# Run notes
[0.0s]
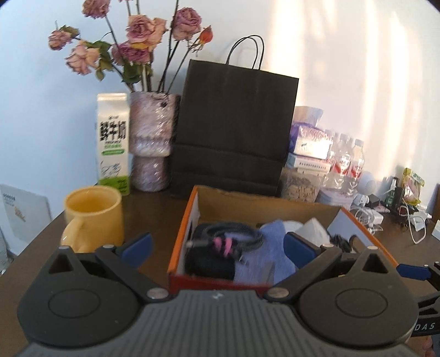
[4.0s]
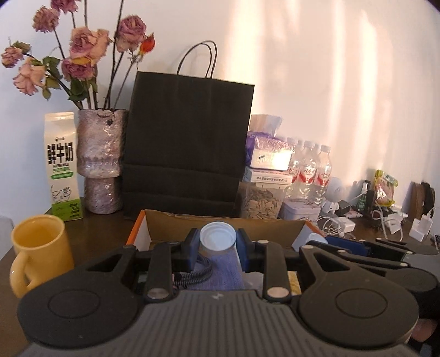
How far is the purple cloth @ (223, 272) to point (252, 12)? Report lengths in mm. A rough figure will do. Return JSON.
{"estimate_mm": 638}
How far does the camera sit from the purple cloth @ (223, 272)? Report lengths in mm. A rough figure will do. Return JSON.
{"estimate_mm": 259}
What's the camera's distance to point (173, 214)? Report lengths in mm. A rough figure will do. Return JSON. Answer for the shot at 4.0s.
{"estimate_mm": 354}
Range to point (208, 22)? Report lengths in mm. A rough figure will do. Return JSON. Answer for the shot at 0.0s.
{"estimate_mm": 438}
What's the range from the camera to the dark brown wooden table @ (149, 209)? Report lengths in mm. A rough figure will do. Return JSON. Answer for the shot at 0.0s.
{"estimate_mm": 418}
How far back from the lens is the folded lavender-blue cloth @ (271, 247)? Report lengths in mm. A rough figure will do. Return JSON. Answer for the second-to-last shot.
{"estimate_mm": 283}
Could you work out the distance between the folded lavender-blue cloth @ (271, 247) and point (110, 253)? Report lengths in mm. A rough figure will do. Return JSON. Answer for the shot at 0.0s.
{"estimate_mm": 246}
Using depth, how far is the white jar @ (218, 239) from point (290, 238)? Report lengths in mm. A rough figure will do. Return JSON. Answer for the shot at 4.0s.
{"estimate_mm": 321}
